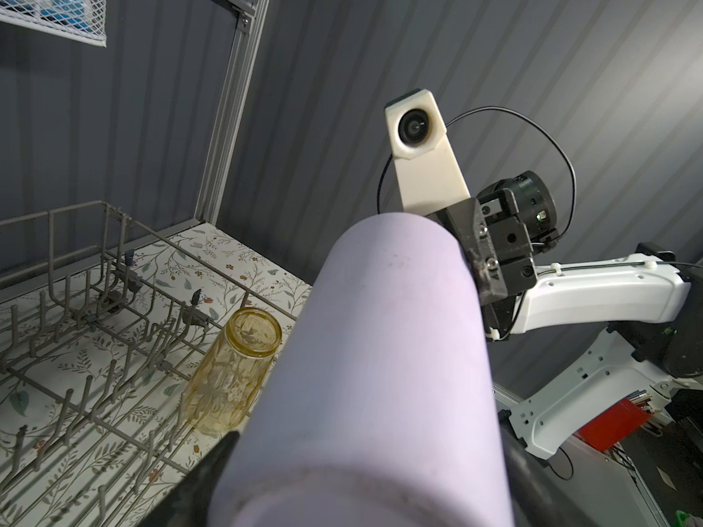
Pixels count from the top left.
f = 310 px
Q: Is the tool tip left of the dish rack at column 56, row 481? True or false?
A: false
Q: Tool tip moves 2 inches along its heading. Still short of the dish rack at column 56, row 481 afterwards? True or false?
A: true
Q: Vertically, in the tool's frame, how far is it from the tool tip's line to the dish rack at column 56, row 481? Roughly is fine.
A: 8 inches down
